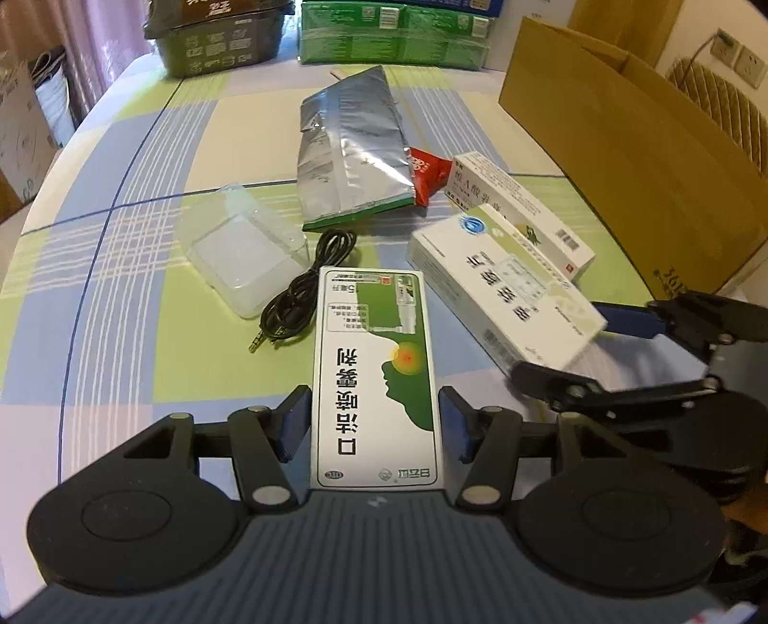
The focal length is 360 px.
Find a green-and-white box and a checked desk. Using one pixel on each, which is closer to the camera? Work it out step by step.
Green-and-white box: at (373, 370), depth ≈ 14.9 cm
Checked desk: at (144, 307), depth ≈ 19.7 cm
Comparison: 14.9 < 19.7
Closer: green-and-white box
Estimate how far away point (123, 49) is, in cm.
83.7
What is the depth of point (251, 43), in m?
0.354
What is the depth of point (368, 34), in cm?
36.5
